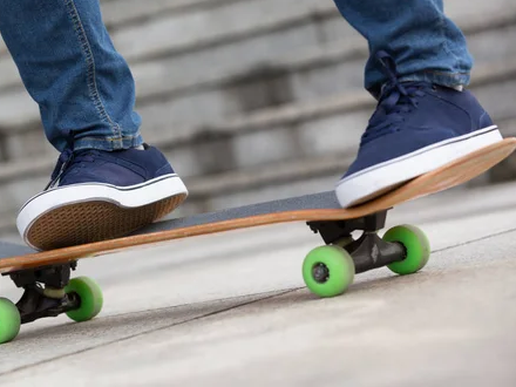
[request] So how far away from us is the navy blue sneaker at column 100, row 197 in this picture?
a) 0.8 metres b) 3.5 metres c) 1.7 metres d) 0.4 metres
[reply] c) 1.7 metres
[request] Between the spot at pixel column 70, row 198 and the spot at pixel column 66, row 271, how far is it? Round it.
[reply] 0.2 metres
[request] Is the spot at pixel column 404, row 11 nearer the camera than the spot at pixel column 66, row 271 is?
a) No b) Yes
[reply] b) Yes
